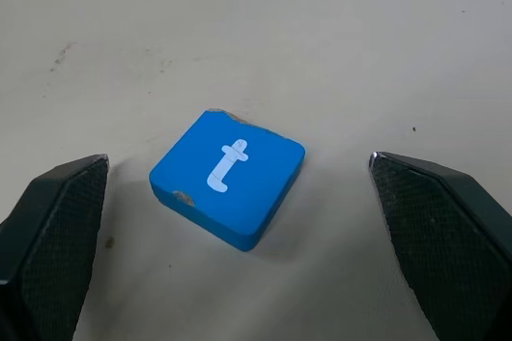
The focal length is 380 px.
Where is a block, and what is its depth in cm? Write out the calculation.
Location: (228, 174)
Endpoints: (178, 142), (280, 203)
Size in the image = √((280 − 178)² + (203 − 142)²) = 119 px
Actual size ≈ 3.2 cm
Depth = focal length × actual size ÷ size in the image = 380 × 3.2 ÷ 119 = 10.2 cm
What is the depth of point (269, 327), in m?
0.083
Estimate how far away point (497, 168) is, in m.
0.104
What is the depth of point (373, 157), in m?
0.097
